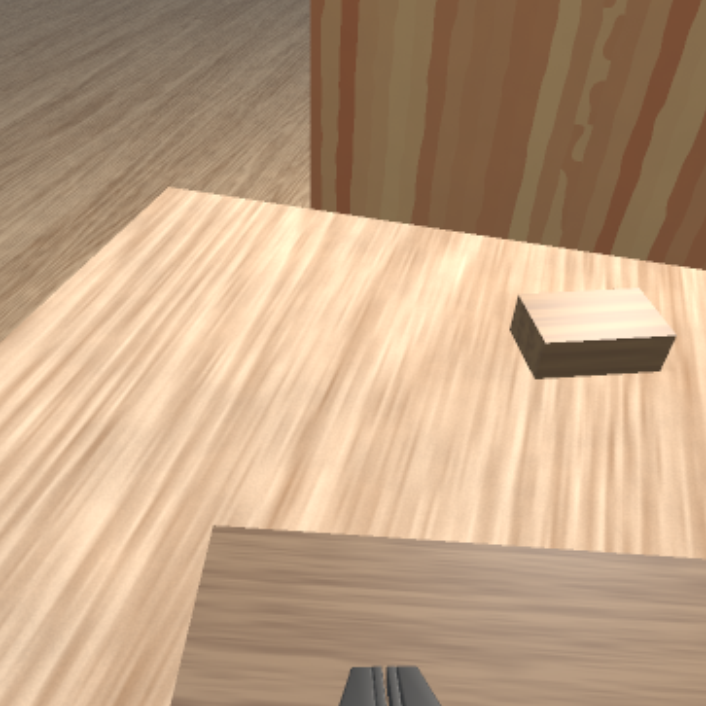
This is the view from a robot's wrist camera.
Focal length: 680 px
how far do I still have to push forward to be even with the block @ (590,333) 143 mm ahead.
Straight-line distance, gripper fingertips to the block @ (553,685)? I estimate 32 mm.
tcp to the spot at pixel (535,603) along the approach axis, how far Something like 18 mm.
Distance the end effector must still advance to draw level with the spot at pixel (559,471)? The spot at pixel (559,471): 101 mm.
The gripper must shift which way to line up with the block @ (590,333), left or right? That's right.
How far should the fingers shift up or down, in the wrist frame, to be in line with the block @ (590,333)? 26 mm up in the tool frame.
